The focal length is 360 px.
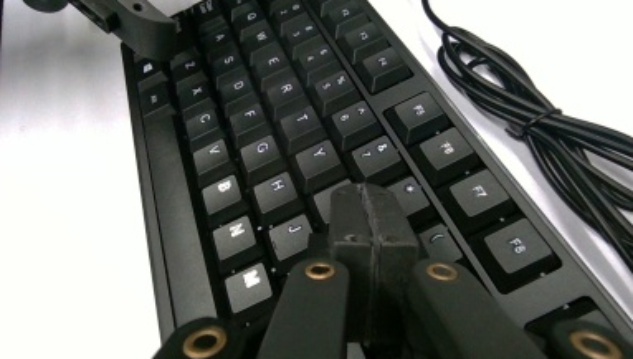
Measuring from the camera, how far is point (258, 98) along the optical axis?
15.8cm

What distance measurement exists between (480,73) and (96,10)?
0.157 metres

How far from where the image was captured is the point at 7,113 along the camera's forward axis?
0.224 m

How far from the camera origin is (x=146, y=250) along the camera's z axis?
15.5 cm

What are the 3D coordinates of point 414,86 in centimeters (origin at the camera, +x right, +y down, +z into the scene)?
(3.9, -3.7, 14.2)

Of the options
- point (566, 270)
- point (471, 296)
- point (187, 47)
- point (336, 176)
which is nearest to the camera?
point (471, 296)

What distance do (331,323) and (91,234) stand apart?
15.2 cm

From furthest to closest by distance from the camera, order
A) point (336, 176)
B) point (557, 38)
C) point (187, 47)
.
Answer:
point (187, 47), point (557, 38), point (336, 176)

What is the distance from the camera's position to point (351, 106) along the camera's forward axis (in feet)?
0.461

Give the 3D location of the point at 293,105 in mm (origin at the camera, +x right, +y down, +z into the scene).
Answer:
(-9, -31, 149)

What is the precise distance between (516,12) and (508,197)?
4.58 inches

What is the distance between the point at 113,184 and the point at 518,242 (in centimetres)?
17.5

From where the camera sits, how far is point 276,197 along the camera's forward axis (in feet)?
0.427

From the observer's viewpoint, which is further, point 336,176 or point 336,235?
point 336,176

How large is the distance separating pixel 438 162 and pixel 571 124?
0.175 feet

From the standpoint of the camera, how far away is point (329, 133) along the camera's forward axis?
0.469ft

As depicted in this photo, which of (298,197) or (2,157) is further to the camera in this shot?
(2,157)

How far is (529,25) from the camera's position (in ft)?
0.552

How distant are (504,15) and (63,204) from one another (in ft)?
0.773

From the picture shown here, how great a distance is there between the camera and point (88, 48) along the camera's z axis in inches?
9.38

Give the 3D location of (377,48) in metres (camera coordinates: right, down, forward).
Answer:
(0.026, -0.056, 0.154)

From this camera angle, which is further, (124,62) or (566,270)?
(124,62)

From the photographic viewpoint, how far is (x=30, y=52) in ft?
0.823
